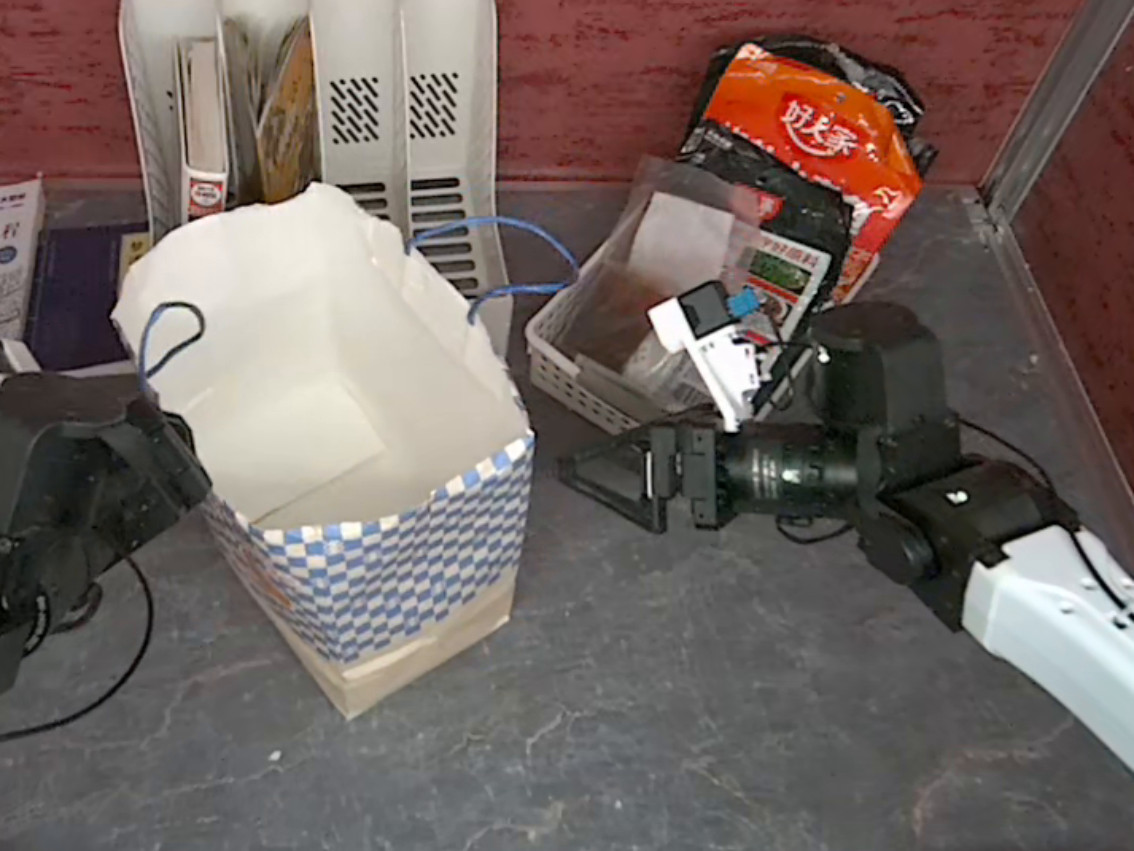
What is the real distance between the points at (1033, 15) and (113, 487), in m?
0.975
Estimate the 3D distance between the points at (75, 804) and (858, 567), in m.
0.646
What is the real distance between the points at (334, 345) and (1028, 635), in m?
0.599
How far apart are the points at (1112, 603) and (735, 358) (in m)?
0.243
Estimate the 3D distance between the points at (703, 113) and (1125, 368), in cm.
45.8
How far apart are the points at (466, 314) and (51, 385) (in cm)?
31.7
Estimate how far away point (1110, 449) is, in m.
1.093
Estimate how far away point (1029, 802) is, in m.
0.844
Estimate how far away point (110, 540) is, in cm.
59.4
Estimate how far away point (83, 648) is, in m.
0.912
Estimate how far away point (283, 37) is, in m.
1.028
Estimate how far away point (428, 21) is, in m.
1.083
